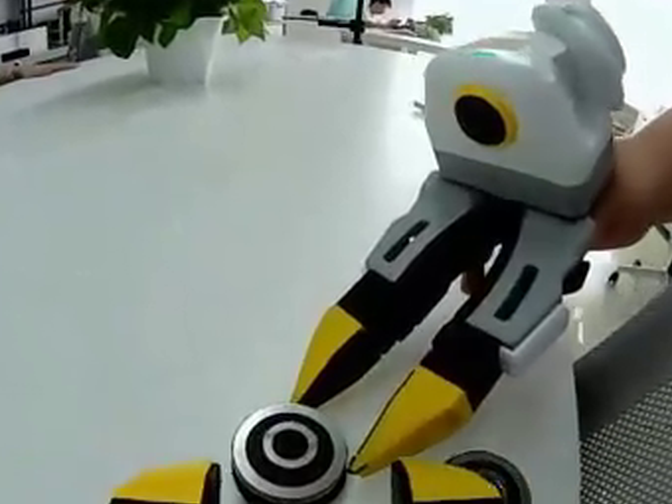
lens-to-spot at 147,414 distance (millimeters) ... 158
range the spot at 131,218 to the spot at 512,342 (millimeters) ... 269
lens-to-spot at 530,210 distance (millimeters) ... 163
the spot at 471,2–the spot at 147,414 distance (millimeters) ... 5257
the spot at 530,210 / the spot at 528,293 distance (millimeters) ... 39
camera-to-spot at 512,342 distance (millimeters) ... 135
